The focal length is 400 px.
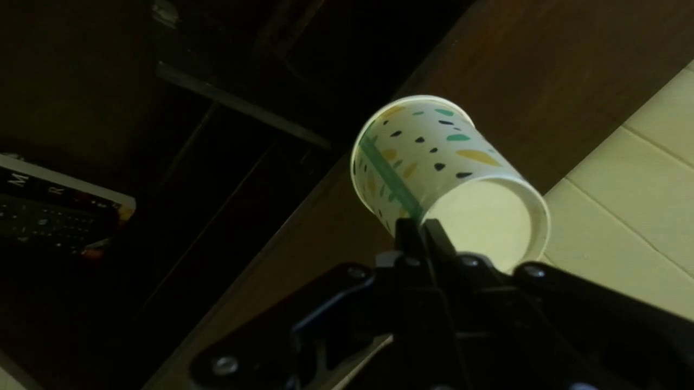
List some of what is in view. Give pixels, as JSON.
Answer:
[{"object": "cup", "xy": [450, 168]}]

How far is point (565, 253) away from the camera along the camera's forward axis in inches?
18.32

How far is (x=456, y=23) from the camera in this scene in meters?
0.276

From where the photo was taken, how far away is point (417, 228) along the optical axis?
0.159 meters

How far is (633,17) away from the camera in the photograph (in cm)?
33.9

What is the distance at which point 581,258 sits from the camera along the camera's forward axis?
1.489 ft

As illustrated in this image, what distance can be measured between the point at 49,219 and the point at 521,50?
52.3 cm

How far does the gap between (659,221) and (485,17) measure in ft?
1.012

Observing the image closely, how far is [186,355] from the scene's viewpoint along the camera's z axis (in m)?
0.383

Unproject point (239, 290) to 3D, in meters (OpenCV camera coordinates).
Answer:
(-0.098, 0.082, 0.356)

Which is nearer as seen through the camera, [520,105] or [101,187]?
[520,105]

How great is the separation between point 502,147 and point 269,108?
0.225 meters

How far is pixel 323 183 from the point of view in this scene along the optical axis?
32.0cm

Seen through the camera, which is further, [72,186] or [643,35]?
[72,186]

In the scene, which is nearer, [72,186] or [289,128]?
[289,128]

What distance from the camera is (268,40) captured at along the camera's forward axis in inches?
18.52

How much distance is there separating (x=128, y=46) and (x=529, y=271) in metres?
0.462

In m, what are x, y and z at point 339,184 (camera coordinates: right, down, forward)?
(-0.008, -0.011, 0.321)
